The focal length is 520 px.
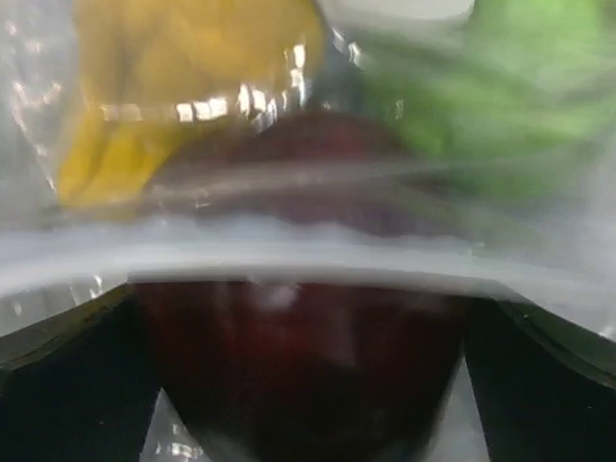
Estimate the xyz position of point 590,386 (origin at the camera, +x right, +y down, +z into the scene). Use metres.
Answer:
(0.040, 0.022, 0.072)

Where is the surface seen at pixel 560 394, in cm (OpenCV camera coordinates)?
(4.1, 2.7, 8.2)

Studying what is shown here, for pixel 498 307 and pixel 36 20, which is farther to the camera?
pixel 36 20

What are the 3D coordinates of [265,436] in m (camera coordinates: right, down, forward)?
(-0.008, 0.041, 0.106)

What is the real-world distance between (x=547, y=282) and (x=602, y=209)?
29mm

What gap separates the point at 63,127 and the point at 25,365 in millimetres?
107

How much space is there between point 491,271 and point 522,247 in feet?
0.040

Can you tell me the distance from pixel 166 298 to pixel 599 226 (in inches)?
5.04

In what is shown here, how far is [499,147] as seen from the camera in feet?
0.512

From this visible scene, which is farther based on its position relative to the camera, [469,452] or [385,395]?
[469,452]

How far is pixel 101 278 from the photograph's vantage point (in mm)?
158

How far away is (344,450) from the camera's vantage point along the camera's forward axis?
0.346 ft

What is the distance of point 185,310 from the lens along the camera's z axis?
10.8cm

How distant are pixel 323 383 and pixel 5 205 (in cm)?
12.2

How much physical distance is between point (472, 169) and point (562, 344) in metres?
0.079

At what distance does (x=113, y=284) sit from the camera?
157 mm

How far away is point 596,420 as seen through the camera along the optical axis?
2.75 inches

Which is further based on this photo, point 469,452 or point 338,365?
point 469,452

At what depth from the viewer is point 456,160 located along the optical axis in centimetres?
15.7

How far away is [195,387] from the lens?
11.1 cm

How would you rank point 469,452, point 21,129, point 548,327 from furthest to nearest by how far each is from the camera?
point 21,129
point 469,452
point 548,327

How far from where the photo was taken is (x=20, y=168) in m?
0.167

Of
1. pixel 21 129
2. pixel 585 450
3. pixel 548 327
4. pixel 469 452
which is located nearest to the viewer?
pixel 585 450
